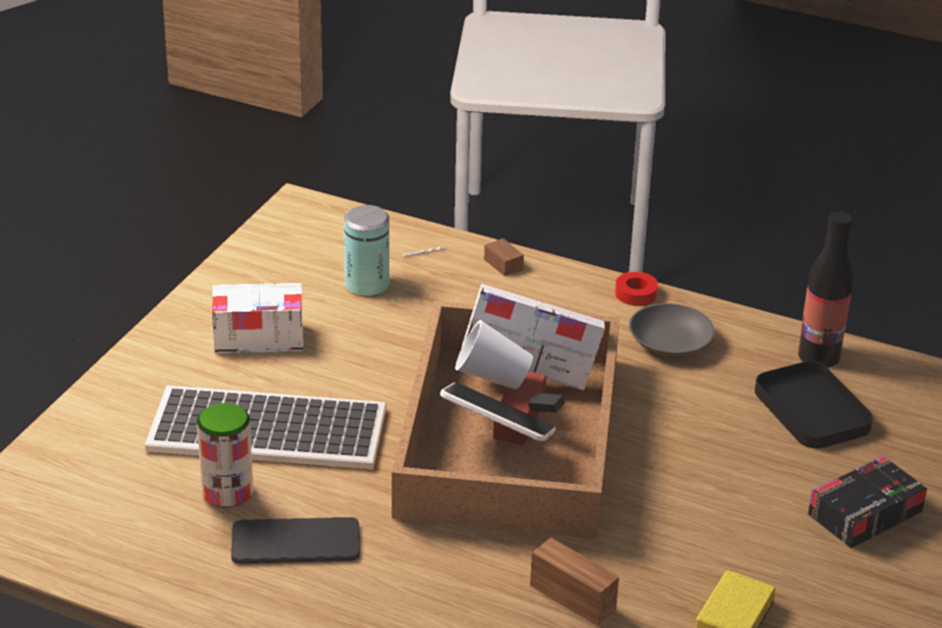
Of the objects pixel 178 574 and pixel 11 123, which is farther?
pixel 11 123

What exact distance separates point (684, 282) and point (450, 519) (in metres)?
1.928

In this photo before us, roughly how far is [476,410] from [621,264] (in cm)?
187.5

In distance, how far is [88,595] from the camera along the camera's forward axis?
2335 mm

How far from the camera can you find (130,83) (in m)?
4.971

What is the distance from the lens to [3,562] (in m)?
2.378

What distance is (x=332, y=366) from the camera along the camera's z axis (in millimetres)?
2724

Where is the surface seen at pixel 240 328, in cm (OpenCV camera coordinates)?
(-32.0, 2.0, 272.0)

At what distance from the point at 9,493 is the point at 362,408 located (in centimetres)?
47.3

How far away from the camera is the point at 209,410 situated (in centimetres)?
243.7

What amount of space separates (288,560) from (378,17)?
10.276ft

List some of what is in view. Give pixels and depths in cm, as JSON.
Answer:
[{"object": "can", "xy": [366, 250], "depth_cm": 281.6}, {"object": "box", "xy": [257, 318], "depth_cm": 271.3}]

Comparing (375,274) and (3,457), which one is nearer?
(3,457)

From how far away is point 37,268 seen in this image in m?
4.270

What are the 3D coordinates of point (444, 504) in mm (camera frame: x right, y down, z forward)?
(-32, 238, 2440)

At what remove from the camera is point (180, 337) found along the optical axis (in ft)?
9.097

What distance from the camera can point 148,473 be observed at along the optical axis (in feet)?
8.280

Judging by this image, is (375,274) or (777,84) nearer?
(375,274)
